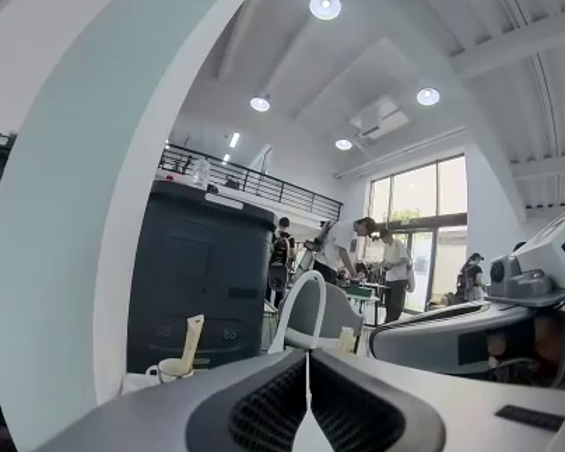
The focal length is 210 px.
Q: Distance from camera to point x=274, y=77: does it exceed 2 m? Return a boolean.
A: True
Q: How do point x=339, y=51 and point x=368, y=112 compare, which is closer to the camera?
A: point x=339, y=51
Q: Estimate depth: point x=238, y=280. (in m)
A: 0.75
Q: From the camera, how far is point x=383, y=121 in m?
A: 5.14
Q: Estimate the distance from the camera to point x=255, y=221. (in m)
A: 0.80
Q: How far does the camera sit from point x=390, y=202 in m?
A: 6.17
